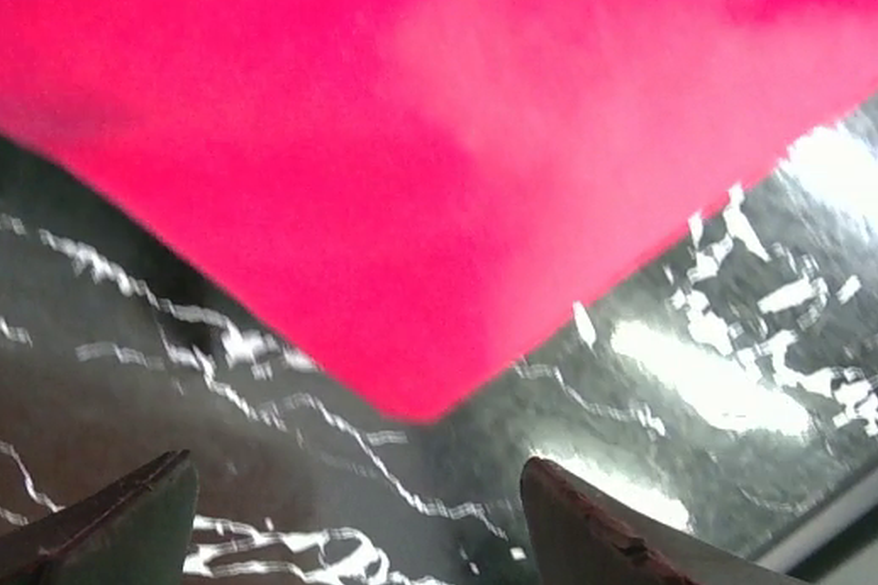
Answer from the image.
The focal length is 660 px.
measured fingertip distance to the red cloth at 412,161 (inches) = 3
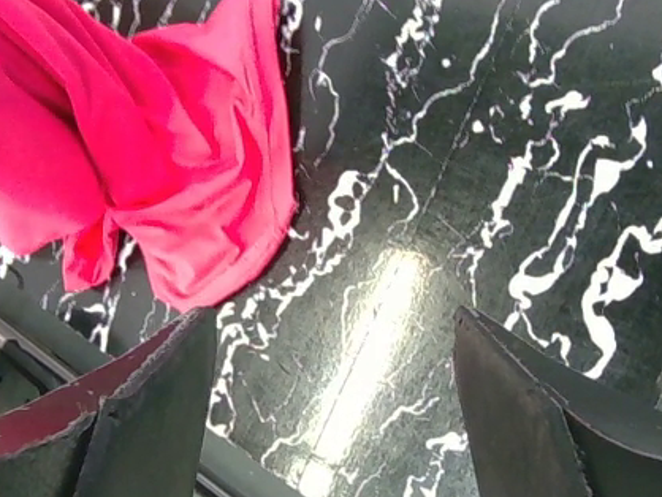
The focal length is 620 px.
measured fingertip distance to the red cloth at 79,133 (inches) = 10
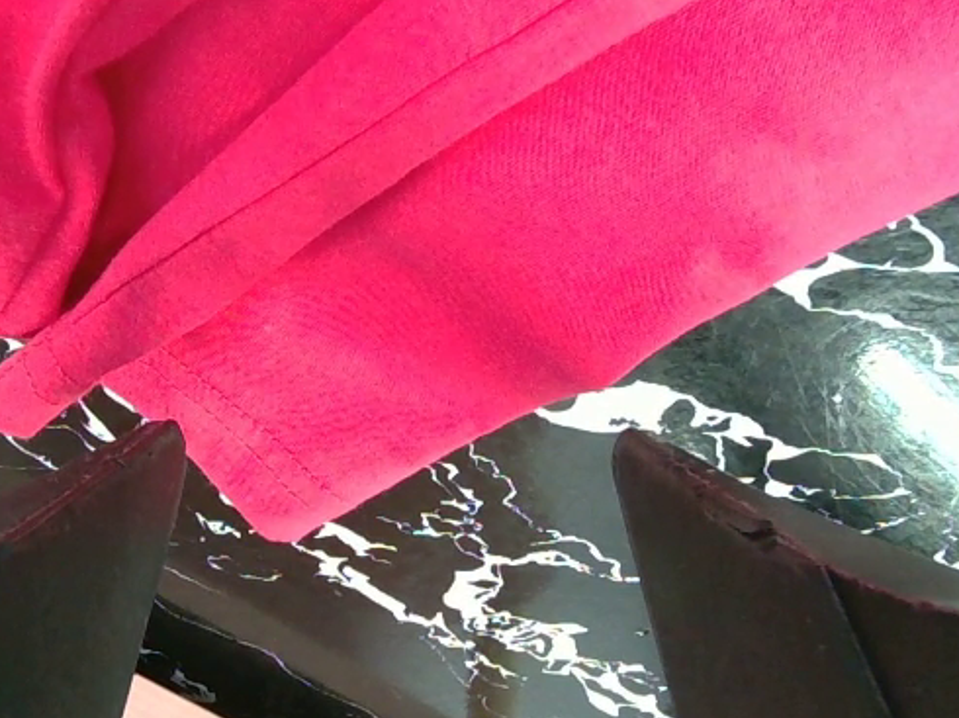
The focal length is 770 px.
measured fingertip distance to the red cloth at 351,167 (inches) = 2
